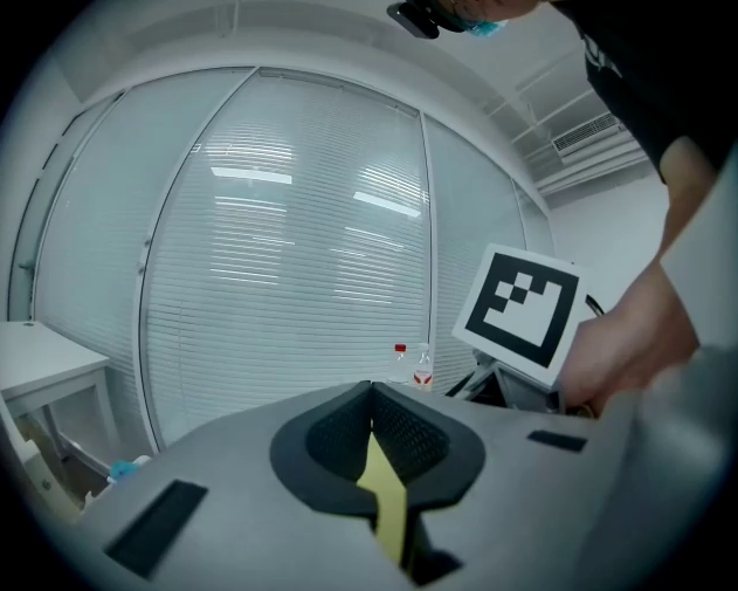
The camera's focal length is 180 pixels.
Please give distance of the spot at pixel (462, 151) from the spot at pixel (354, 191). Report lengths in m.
1.012
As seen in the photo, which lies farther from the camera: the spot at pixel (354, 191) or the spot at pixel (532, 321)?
spot at pixel (354, 191)
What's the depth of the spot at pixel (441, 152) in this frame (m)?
0.883
